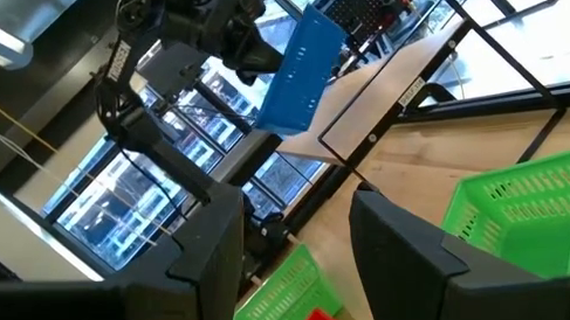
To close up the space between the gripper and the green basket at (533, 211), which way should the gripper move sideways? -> right
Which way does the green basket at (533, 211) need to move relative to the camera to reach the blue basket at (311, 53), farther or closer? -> farther
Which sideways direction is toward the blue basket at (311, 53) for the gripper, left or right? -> right
